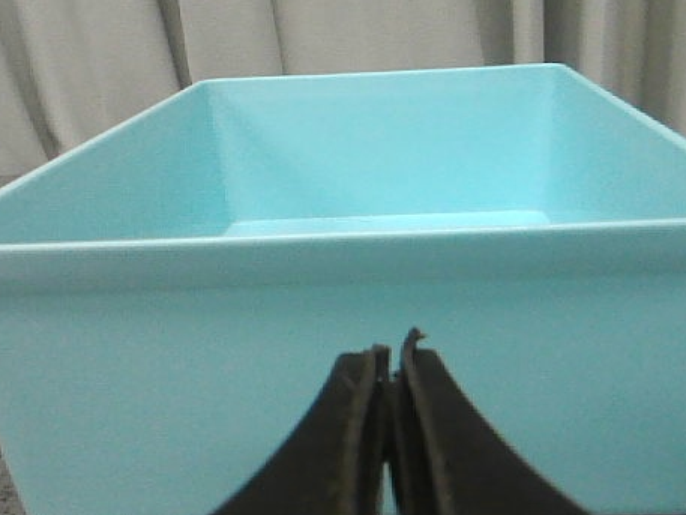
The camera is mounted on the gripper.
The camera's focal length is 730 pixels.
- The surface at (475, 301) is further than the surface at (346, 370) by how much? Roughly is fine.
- 8 centimetres
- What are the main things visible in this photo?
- A light blue open bin, dark gripper fingers and a pale curtain
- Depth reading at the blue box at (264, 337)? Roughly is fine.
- 21 centimetres
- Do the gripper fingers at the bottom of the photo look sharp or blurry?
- Somewhat blurry
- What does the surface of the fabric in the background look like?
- It is plain and hangs in soft vertical folds.
